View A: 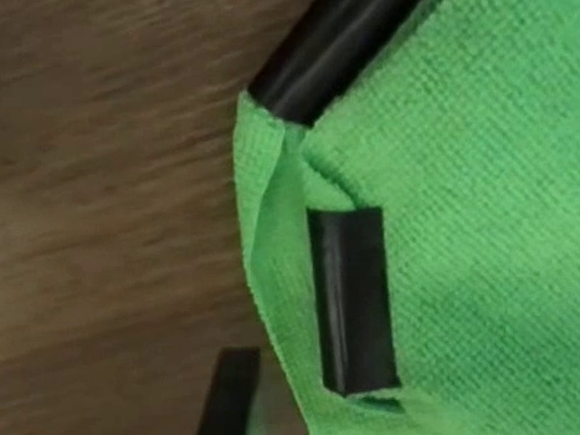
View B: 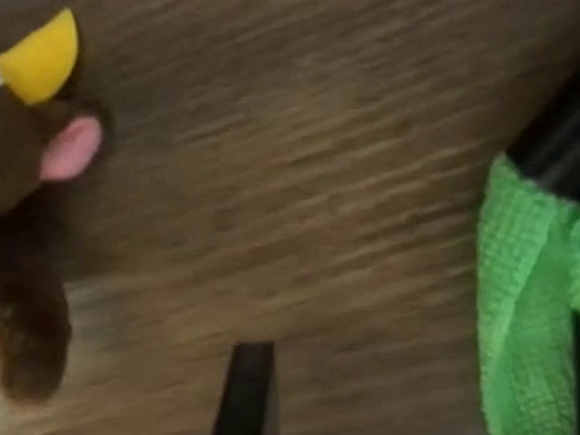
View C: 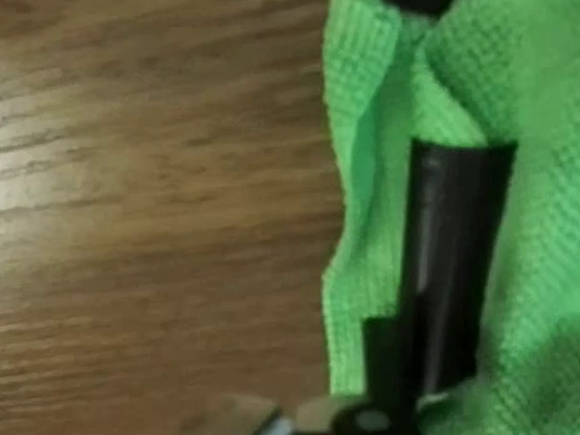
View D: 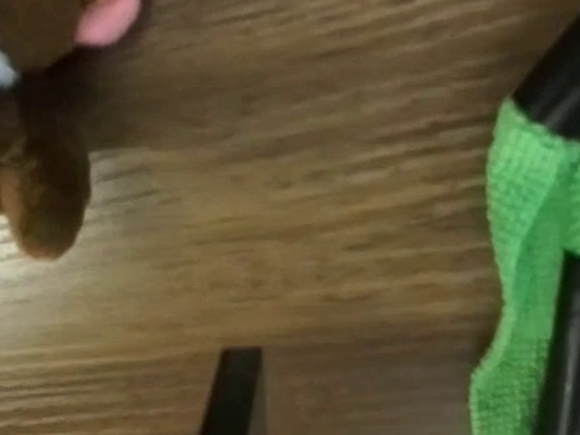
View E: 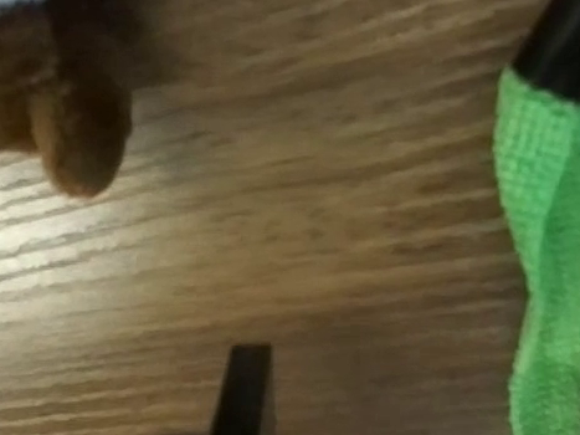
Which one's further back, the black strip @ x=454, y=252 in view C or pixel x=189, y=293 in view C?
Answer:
pixel x=189, y=293 in view C
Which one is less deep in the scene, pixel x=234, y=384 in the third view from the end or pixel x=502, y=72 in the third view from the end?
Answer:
pixel x=502, y=72 in the third view from the end
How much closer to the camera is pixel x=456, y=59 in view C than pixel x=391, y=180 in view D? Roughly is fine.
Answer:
27mm
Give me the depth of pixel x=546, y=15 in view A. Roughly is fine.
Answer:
about 196mm
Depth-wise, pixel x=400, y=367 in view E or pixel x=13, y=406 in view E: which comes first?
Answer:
pixel x=400, y=367 in view E
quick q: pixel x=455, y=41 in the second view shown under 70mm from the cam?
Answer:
no
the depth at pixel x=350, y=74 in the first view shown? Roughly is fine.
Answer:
about 210mm
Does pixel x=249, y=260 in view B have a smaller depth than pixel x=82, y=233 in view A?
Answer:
yes
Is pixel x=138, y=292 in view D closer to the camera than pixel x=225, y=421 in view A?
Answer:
no
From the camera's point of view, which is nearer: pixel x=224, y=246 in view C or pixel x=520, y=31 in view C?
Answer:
pixel x=520, y=31 in view C
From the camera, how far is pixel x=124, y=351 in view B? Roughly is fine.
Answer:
about 194mm
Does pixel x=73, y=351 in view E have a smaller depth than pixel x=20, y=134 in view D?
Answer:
no
